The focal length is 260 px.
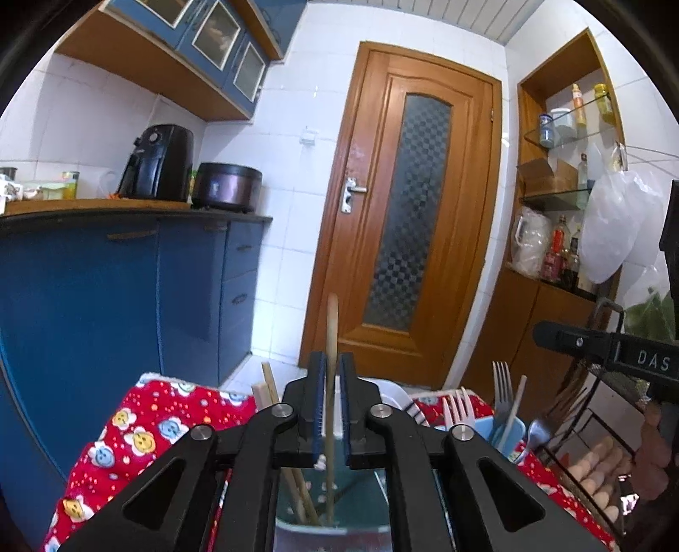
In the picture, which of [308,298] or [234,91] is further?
[308,298]

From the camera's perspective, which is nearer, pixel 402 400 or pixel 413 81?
pixel 402 400

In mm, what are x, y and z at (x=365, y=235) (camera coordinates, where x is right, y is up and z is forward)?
(151, 275, 1256)

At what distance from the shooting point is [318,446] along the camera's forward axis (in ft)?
0.23

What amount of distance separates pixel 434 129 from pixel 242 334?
4.775 ft

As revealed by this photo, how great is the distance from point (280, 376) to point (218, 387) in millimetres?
353

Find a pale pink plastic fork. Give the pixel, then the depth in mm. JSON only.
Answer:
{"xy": [456, 410], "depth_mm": 154}

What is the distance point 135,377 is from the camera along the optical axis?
50.2 cm

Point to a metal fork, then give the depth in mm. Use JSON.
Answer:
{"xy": [503, 382], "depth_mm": 172}

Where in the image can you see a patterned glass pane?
(408,212)

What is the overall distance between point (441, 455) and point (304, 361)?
1.43 meters

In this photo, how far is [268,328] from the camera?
1.42 m

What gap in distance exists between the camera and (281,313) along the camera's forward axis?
1.39 metres

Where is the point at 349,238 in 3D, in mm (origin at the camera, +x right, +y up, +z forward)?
(75, 257, 1266)

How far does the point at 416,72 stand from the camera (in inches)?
39.55

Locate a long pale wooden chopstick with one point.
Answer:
(331,340)

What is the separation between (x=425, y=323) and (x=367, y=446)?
1.35 meters

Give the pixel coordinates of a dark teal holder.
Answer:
(340, 501)

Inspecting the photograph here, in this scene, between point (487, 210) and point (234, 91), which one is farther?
point (487, 210)

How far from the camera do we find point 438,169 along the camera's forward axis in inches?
45.18

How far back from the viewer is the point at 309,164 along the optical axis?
119.9 cm

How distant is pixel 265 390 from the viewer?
11.8 centimetres
